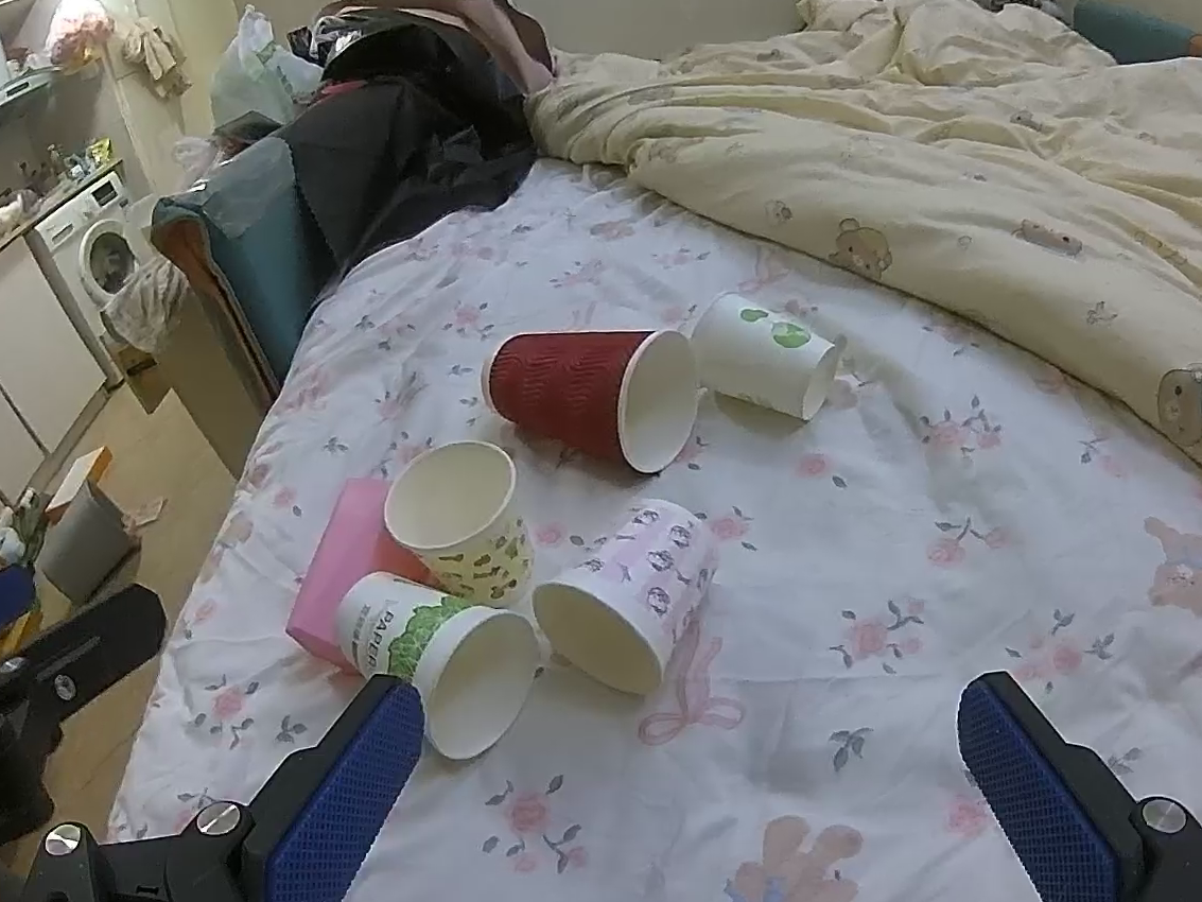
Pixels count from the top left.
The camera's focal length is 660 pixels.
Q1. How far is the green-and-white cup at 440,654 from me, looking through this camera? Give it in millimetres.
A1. 246 millimetres

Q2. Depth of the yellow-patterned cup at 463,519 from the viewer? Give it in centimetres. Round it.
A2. 30 centimetres

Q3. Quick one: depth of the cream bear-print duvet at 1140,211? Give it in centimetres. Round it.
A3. 44 centimetres

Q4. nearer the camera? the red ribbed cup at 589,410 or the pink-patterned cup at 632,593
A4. the pink-patterned cup

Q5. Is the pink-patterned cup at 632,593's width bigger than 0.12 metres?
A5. no

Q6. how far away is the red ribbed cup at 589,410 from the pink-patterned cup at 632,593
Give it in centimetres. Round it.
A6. 14 centimetres

